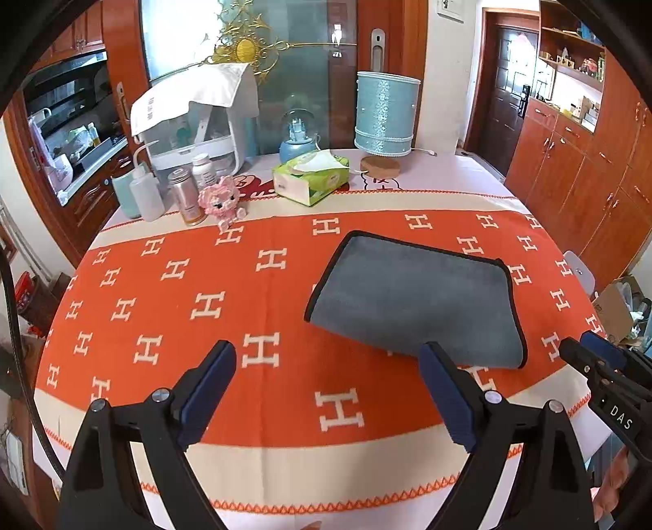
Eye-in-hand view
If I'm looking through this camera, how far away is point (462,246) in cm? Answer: 40.0
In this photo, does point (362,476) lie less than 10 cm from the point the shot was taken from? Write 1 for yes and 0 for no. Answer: 0
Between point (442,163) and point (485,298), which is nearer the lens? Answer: point (485,298)
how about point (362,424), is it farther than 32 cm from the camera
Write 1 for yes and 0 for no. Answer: 0
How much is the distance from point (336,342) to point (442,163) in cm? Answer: 62.4
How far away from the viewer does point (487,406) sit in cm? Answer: 6.4
